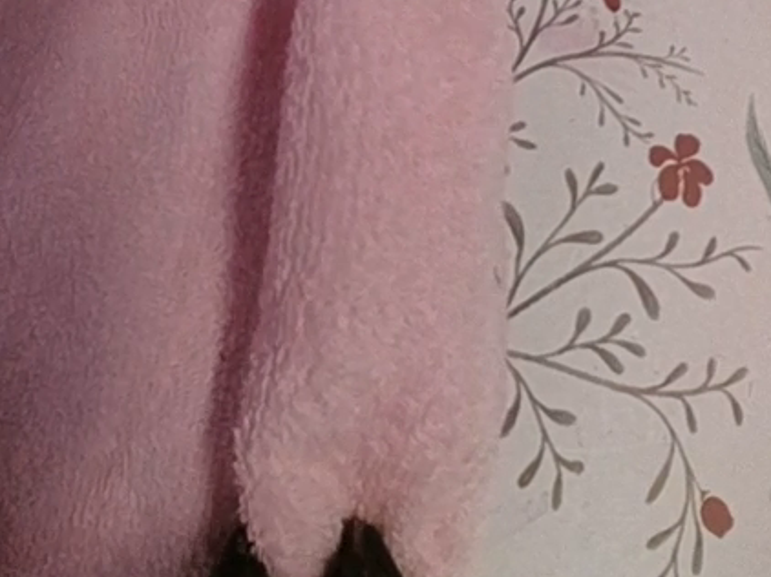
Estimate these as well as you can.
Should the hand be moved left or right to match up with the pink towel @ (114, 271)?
Left.

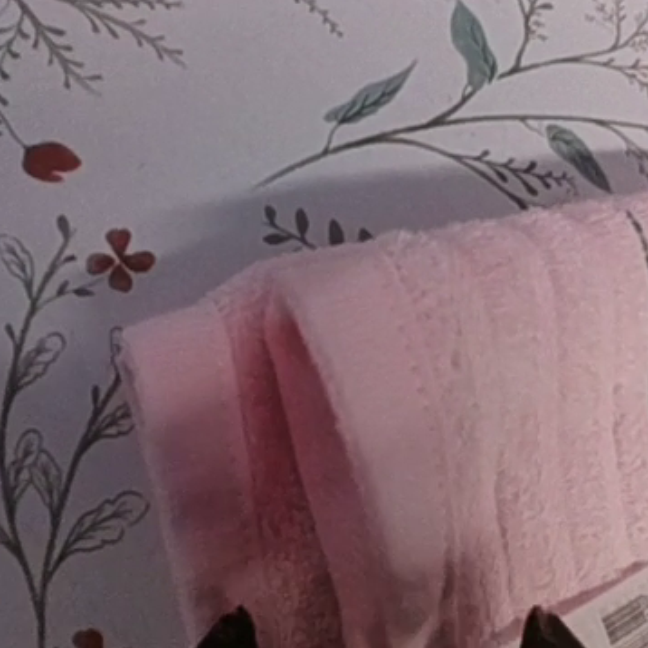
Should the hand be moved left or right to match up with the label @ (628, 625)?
Right.

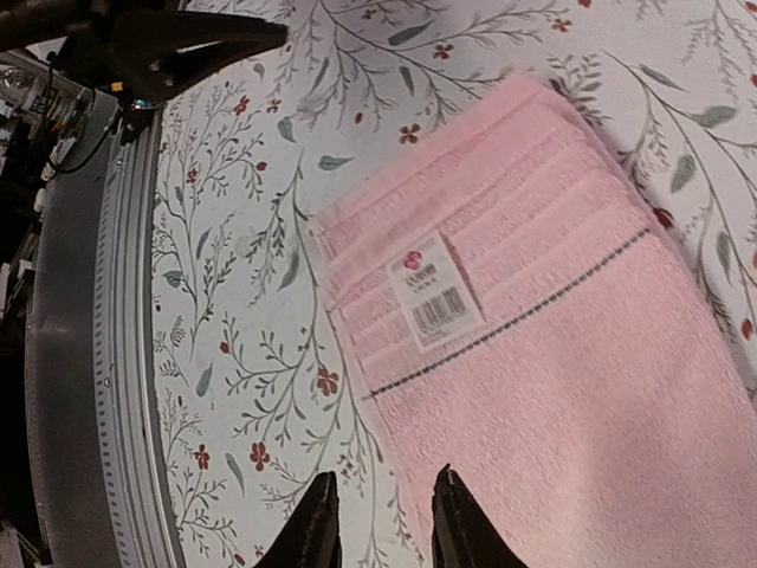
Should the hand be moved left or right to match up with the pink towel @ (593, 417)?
Right.

